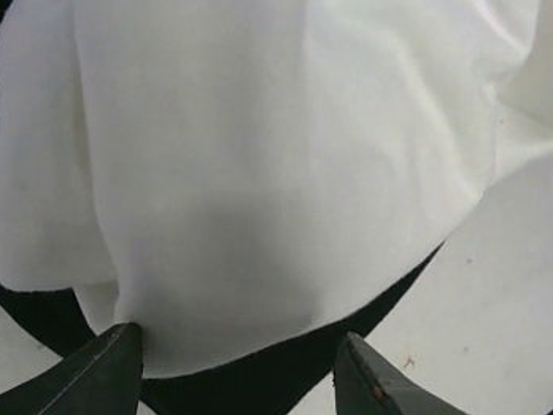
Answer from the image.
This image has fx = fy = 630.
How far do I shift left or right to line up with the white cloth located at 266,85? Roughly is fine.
6 mm right.
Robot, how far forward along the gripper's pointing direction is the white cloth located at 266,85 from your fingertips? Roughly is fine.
16 mm.
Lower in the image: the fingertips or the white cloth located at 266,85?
The fingertips.
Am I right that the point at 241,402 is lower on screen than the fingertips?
Yes.
